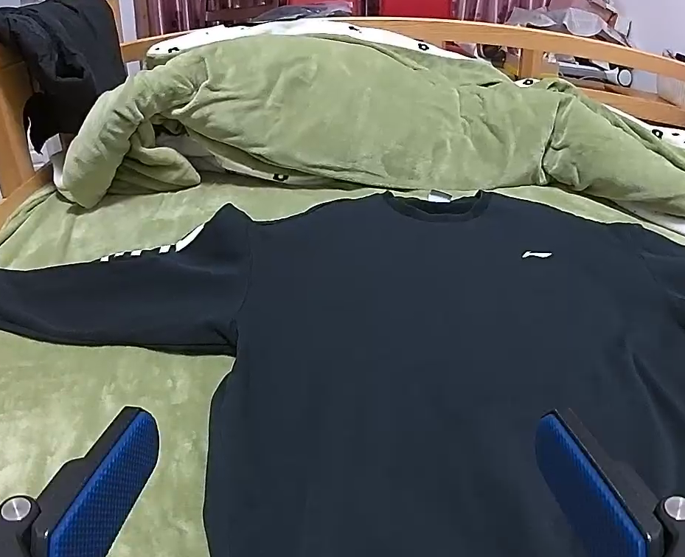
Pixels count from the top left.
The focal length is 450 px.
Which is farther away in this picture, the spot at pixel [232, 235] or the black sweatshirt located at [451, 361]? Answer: The spot at pixel [232, 235] is further.
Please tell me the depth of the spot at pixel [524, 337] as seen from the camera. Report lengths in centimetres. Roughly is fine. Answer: Estimated at 46 cm.
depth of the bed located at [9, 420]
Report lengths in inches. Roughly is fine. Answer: It's about 14 in away.
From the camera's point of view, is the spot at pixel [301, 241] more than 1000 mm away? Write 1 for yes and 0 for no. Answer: 0
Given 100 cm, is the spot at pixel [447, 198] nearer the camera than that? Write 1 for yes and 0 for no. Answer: 1
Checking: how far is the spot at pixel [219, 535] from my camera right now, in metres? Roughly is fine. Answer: It's 0.28 m away.
